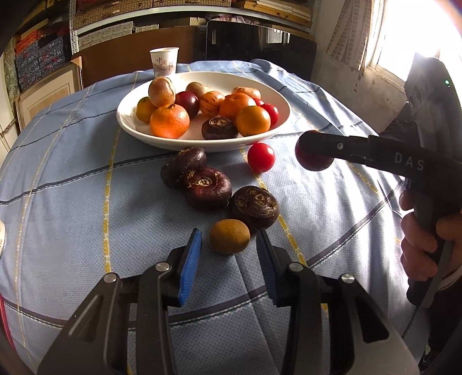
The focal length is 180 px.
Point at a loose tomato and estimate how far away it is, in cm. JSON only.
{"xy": [260, 157], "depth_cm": 17.4}
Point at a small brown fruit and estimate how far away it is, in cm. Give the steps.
Position in the image: (229, 240)
Endpoints: (209, 242), (249, 231)
Size in the image = √((249 − 209)² + (242 − 231)²) = 41 px
Real size ≈ 2.9 cm
Distance = focal length × real size / size in the image = 180 × 2.9 / 41 = 12.7 cm
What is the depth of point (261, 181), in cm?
18.3
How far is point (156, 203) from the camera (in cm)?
15.2
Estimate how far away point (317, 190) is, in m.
0.185
